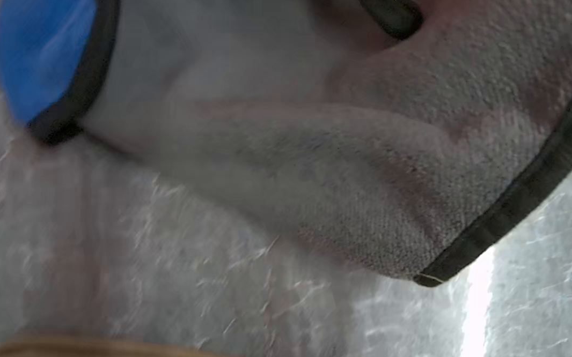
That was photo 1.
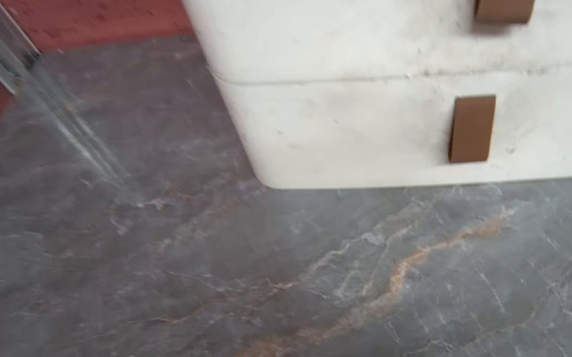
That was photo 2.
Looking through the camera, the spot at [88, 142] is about 31.8 centimetres away.
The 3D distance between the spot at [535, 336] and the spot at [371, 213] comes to 10.8 centimetres.
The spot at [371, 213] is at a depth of 21.6 centimetres.
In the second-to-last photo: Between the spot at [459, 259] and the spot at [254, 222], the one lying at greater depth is the spot at [254, 222].
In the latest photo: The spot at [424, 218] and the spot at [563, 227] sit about 8.0 centimetres from each other.
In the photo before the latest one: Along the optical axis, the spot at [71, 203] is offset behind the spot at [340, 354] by 2.8 centimetres.
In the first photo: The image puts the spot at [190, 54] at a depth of 20.0 centimetres.
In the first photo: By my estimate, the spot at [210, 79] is 19.6 centimetres from the camera.
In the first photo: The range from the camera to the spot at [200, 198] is 18.7 centimetres.
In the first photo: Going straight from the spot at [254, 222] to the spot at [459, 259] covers 9.8 centimetres.
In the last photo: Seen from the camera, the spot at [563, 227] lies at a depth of 17.8 centimetres.
